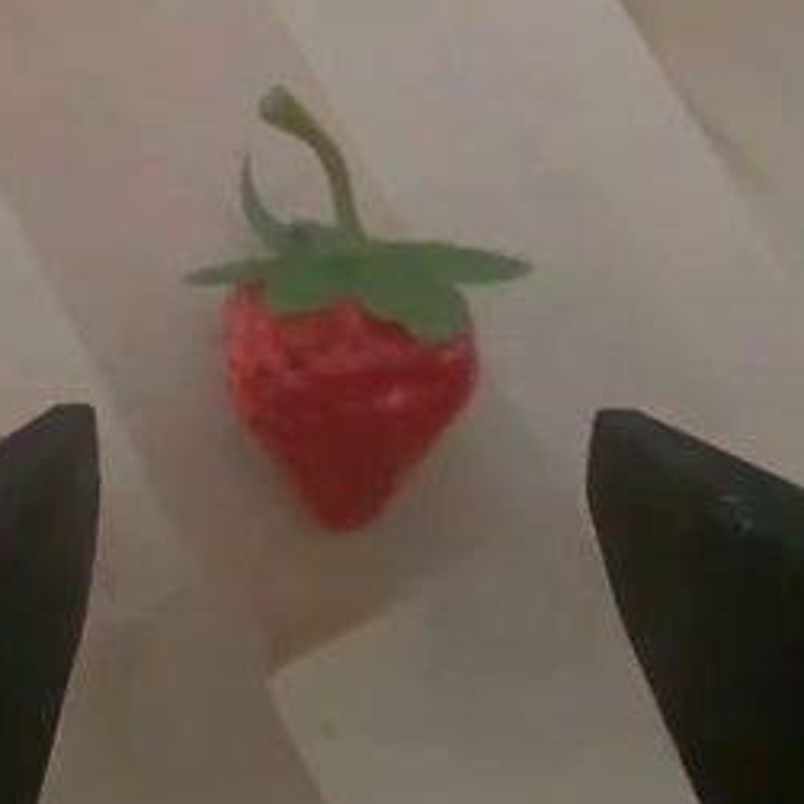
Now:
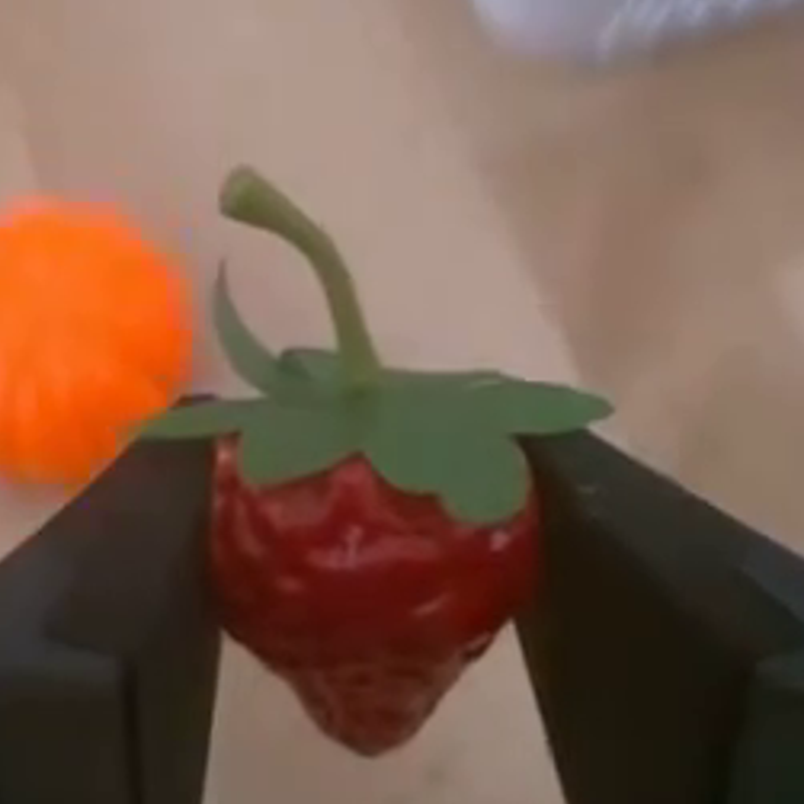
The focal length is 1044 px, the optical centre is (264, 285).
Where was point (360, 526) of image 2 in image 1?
moved
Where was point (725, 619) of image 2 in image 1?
on the gripper
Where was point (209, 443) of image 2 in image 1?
on the gripper
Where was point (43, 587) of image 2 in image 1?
on the gripper
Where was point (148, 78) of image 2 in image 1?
out of view
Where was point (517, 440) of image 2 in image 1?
on the gripper
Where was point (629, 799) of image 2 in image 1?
on the gripper
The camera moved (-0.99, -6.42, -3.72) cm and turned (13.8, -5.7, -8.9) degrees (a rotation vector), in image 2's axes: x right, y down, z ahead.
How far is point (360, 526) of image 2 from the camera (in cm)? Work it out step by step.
Match in image 1: it moved, so can't triangulate
Depth by eye ≈ 8.4 cm
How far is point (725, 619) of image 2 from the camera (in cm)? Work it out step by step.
Match in image 1: it moves with the camera, so can't triangulate
Depth by eye ≈ 6.3 cm
